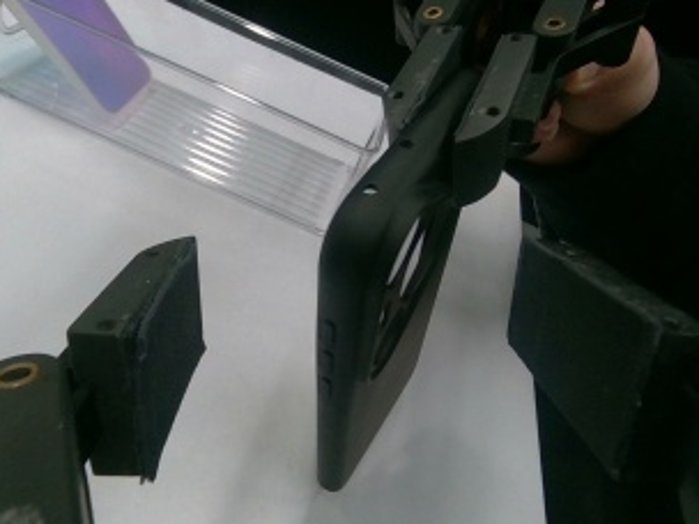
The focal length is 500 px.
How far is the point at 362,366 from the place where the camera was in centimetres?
12.8

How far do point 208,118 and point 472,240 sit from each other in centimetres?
22.7

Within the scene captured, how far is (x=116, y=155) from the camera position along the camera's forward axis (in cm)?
31.4

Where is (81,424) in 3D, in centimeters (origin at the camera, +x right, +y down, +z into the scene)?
(-3.7, 2.3, 6.6)

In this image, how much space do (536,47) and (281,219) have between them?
0.225m

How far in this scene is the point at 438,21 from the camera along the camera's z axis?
0.493ft

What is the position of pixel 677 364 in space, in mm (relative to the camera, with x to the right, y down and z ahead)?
(46, 14, 74)

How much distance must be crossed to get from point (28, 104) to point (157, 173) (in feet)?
0.326

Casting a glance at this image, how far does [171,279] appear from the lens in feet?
0.278

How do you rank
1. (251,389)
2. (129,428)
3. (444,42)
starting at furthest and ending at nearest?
(251,389)
(444,42)
(129,428)

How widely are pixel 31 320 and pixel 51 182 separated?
0.098m

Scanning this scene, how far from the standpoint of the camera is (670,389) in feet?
0.246

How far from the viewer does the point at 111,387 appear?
0.070 metres

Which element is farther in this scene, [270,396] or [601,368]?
[270,396]

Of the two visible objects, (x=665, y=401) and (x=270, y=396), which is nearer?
(x=665, y=401)

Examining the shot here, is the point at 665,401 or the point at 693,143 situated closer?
the point at 665,401

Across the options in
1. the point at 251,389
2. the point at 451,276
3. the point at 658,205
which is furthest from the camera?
the point at 451,276

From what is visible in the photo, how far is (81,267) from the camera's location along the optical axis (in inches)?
9.87

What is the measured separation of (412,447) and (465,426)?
4.0 centimetres

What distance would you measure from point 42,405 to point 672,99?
27.4cm

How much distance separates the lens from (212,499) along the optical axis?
204 mm

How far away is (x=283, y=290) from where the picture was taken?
0.967ft

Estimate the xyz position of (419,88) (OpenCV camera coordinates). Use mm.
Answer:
(17, -44, 128)
